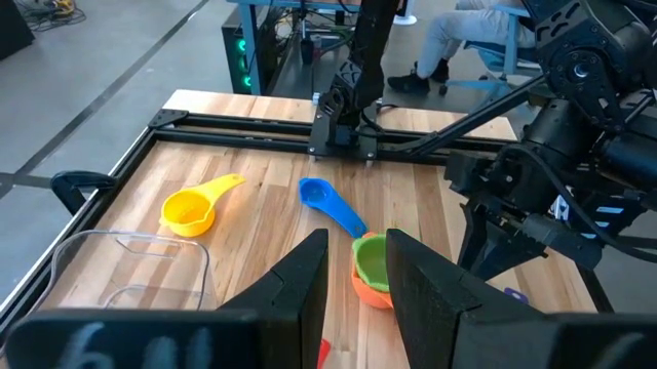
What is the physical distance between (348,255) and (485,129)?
44.0 centimetres

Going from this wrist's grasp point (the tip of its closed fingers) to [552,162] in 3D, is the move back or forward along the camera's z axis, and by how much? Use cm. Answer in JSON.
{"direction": "forward", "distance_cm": 19.7}

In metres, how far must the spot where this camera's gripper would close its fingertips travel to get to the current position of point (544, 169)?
0.263

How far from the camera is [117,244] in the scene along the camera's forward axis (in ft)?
1.594

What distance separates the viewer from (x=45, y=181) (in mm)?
1763

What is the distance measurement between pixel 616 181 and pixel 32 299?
66.6 centimetres

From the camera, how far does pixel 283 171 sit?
610 millimetres

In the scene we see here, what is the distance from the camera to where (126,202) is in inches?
21.41

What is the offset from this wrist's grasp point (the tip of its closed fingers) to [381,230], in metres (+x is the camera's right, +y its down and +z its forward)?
(0.070, 0.048, 0.415)

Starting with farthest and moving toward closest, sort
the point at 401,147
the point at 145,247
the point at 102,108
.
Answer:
the point at 102,108, the point at 401,147, the point at 145,247

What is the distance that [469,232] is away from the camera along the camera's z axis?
1.196ft

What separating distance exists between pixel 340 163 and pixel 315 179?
0.291ft

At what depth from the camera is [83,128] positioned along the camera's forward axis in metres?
2.102

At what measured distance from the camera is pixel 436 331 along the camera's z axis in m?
0.068

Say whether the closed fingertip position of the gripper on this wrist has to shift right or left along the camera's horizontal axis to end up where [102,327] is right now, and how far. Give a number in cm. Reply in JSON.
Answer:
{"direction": "left", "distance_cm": 3.5}

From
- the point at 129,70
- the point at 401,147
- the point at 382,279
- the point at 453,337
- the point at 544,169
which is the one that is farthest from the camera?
the point at 129,70

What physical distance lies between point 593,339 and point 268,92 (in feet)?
7.026

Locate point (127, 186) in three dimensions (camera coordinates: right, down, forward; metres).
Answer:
(-0.350, -0.002, 0.569)

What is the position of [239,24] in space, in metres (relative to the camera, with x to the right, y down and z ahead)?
(-0.554, -0.997, 2.014)

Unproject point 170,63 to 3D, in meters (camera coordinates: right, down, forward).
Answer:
(-1.343, -1.048, 2.775)

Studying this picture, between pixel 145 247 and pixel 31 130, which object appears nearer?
pixel 145 247

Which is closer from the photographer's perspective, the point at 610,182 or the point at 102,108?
the point at 610,182

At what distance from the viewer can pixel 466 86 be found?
2.307 metres

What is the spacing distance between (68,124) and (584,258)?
8.885ft

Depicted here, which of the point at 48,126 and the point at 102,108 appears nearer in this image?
the point at 48,126

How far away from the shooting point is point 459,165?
12.74 inches

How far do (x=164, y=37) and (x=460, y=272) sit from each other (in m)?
3.732
